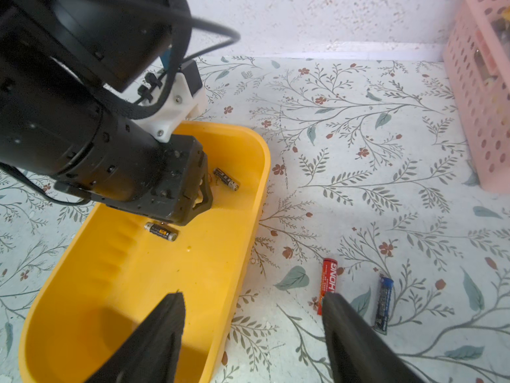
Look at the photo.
The separation between the fingertips and the blue battery at pixel 381,321 measures 152 millimeters.
The lateral move that lines the hand up with the red battery at pixel 328,273 is 70 millimeters to the right.
Measured along the approach axis, the fingertips are short of the red battery at pixel 328,273 by 87 millimeters.
